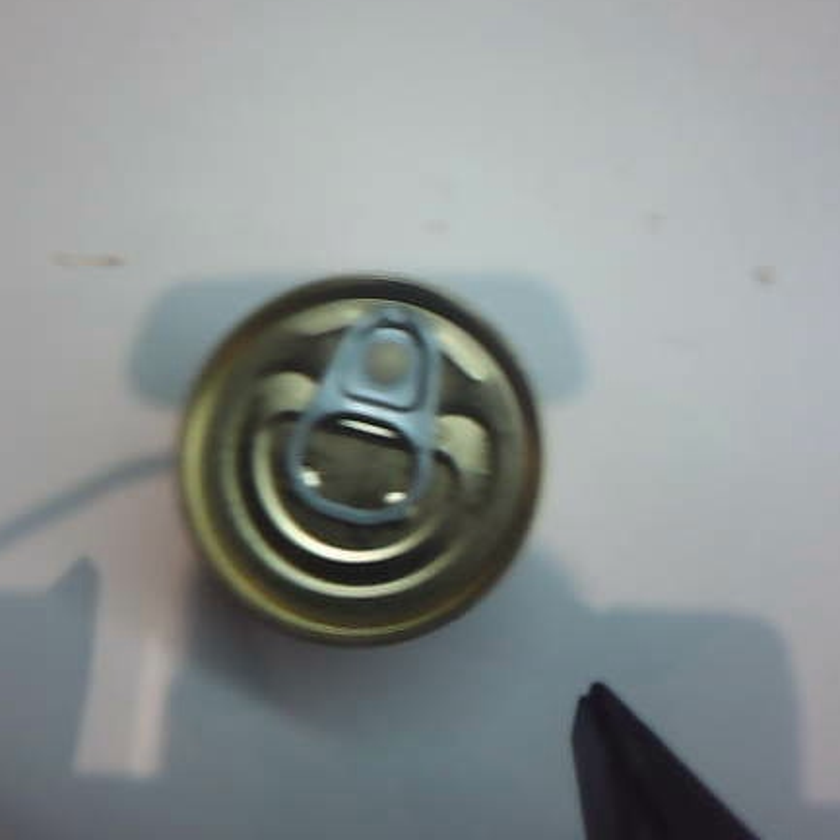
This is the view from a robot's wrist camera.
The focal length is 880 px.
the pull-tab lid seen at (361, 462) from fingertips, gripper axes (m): 0.012 right; 0.002 up; 0.042 forward
